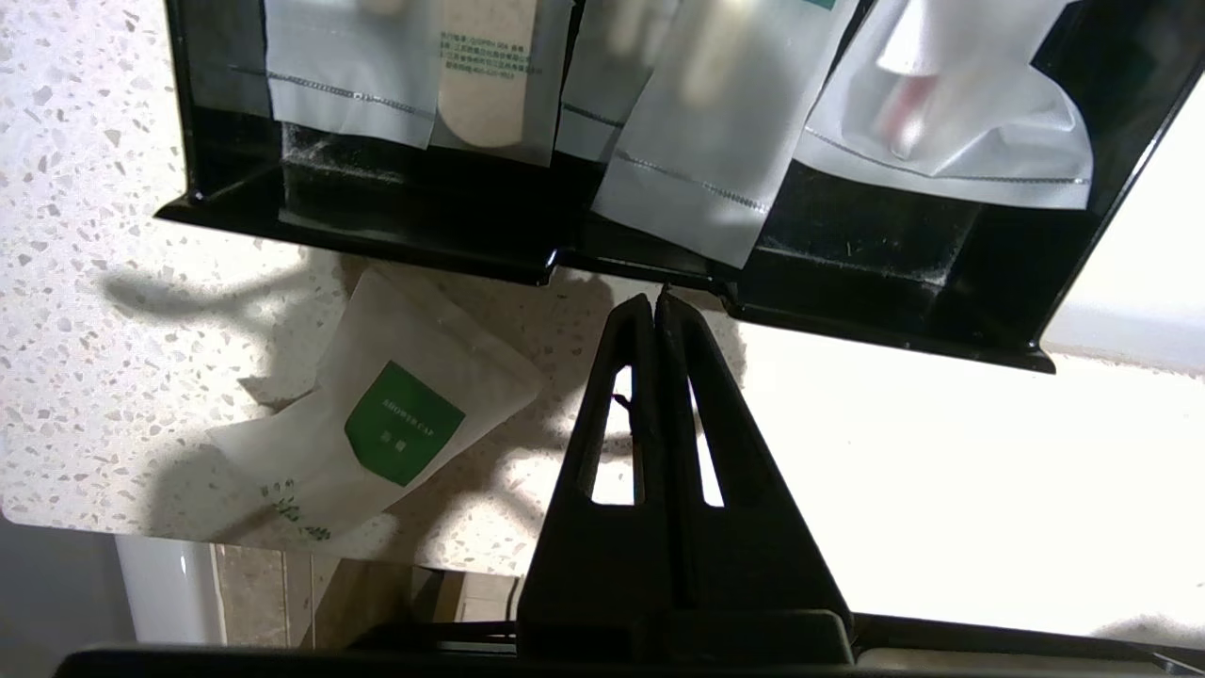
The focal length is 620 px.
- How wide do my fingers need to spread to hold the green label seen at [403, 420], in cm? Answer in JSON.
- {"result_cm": 2.6}
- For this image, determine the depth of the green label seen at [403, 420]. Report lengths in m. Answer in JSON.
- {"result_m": 0.174}
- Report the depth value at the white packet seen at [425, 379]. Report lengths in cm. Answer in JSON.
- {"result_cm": 17.7}
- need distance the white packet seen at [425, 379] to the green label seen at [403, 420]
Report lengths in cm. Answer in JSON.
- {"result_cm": 1.3}
